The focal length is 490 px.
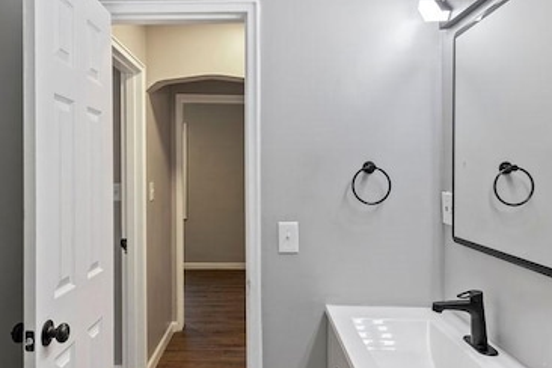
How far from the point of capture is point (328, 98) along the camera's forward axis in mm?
2049

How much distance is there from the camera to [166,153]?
13.5 ft

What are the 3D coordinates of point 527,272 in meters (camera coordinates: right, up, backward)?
(0.72, -0.25, -1.48)

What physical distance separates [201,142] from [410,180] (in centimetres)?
521

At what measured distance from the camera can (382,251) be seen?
2.08 meters

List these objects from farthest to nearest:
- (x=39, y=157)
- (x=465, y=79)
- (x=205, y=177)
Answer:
1. (x=205, y=177)
2. (x=465, y=79)
3. (x=39, y=157)

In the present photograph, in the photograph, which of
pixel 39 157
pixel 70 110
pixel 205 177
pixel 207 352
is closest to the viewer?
pixel 39 157

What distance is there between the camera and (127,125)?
3136 millimetres

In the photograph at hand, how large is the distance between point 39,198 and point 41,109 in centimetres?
24

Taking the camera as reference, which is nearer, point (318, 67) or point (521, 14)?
point (521, 14)

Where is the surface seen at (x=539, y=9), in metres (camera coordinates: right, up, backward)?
(0.71, 0.47, -1.37)

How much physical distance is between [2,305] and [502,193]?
157 centimetres

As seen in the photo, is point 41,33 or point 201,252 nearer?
point 41,33

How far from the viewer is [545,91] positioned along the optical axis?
1.35 metres

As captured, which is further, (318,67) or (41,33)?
(318,67)

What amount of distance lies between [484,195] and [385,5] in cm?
89

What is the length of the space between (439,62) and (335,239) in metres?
0.84

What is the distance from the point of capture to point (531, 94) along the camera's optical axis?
4.64 ft

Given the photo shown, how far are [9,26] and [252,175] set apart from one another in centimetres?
103

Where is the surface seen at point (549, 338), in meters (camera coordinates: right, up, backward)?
(0.72, -0.41, -1.38)

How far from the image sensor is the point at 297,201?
2.05m

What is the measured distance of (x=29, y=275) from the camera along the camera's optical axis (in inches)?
50.0

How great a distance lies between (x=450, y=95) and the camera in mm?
2005
